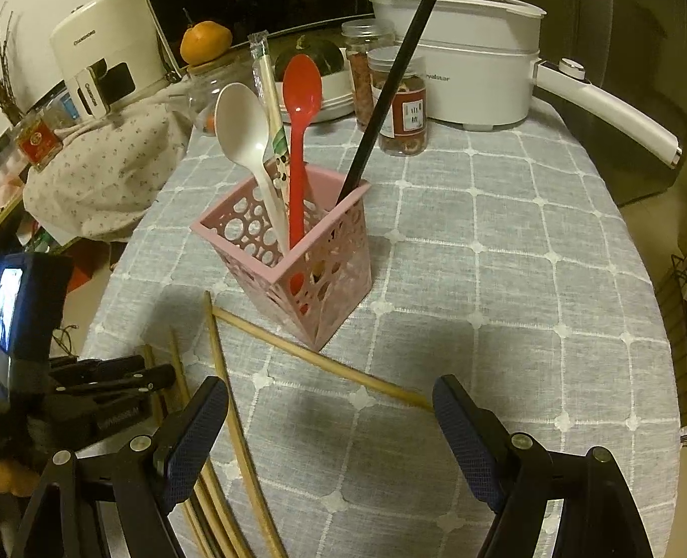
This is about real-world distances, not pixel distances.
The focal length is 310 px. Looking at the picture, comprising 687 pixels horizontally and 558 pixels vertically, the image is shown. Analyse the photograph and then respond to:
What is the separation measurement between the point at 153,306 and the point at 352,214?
0.221m

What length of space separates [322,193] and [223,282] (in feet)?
0.445

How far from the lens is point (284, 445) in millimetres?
176

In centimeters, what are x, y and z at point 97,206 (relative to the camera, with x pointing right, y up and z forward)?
(-53.9, 17.2, 51.0)

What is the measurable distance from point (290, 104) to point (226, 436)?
0.219m

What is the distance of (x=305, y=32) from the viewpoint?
16.98 inches

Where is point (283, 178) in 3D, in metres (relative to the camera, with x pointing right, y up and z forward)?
(-0.036, 0.062, 0.182)

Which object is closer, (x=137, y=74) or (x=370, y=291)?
(x=370, y=291)

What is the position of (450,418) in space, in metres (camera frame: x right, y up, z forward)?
(0.036, -0.046, 0.091)

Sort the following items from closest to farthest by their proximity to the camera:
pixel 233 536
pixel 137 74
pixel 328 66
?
pixel 233 536 → pixel 328 66 → pixel 137 74

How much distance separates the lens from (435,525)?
0.133m

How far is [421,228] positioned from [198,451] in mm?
237

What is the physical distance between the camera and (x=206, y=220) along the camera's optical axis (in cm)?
16.5

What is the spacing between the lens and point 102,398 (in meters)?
0.123

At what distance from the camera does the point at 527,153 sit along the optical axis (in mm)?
300

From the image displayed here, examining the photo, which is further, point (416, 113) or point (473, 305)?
point (416, 113)

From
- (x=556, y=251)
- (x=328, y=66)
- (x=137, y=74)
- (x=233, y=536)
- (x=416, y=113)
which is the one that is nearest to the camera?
(x=233, y=536)

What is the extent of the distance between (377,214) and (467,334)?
0.445 ft

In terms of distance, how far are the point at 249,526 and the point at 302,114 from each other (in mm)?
257

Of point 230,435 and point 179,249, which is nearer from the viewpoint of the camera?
point 230,435

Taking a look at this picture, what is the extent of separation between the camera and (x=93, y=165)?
1.477 ft

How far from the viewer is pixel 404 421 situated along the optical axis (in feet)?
0.575

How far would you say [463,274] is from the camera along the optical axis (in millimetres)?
229
